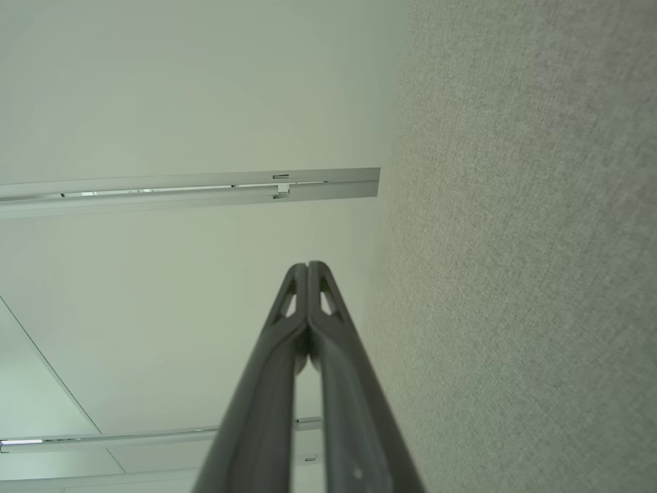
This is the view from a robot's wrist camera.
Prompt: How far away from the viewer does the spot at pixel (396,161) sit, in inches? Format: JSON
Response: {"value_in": 14.2}

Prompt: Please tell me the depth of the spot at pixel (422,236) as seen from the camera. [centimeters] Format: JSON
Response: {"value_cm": 29.8}

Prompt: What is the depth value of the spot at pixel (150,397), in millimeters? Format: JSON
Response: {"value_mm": 1032}

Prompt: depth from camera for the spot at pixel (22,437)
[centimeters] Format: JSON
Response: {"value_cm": 101.1}

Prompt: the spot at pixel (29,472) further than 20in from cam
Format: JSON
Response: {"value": true}

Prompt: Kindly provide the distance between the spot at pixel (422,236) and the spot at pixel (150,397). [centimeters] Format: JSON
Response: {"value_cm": 109.9}

